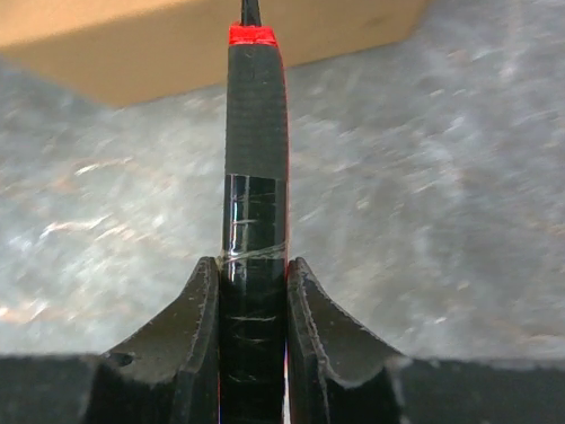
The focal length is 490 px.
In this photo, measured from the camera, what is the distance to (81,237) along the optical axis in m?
0.293

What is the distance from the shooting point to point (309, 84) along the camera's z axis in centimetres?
28.1

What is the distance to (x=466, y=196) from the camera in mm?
278

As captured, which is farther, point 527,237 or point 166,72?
point 527,237

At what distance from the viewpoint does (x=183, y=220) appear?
0.948 ft

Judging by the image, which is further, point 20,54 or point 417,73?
point 417,73

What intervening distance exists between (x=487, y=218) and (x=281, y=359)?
199mm

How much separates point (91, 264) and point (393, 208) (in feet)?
0.602

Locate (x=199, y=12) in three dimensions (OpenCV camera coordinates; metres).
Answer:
(-0.030, -0.072, 0.175)

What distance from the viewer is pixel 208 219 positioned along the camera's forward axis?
11.33 inches

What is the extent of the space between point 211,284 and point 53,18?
0.377ft

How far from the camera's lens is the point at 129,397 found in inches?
1.60

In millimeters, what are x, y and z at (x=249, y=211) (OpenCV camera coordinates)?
(-8, 0, 125)

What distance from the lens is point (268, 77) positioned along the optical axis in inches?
5.09

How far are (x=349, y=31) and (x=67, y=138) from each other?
0.584 ft

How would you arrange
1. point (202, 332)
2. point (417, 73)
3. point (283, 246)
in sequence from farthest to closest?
point (417, 73), point (283, 246), point (202, 332)

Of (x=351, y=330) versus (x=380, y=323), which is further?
(x=380, y=323)

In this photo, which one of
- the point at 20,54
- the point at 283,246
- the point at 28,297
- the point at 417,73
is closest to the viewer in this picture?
the point at 283,246

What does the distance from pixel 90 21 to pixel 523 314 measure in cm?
26.3

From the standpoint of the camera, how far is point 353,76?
0.279 metres

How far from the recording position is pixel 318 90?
0.922 feet

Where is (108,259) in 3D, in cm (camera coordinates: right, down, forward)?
(-10.6, 2.9, 29.3)

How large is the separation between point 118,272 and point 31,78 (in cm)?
13.1
